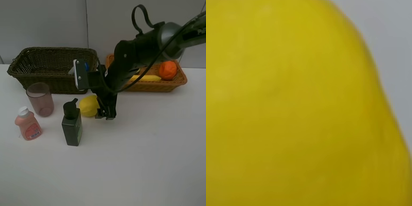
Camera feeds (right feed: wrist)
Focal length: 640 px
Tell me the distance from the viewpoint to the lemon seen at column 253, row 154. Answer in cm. 12cm
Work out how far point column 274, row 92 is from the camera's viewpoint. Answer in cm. 12cm
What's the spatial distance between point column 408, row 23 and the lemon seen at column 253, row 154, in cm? 11cm
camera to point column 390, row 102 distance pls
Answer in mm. 208mm
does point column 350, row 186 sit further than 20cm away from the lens no
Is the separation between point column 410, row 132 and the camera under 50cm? yes
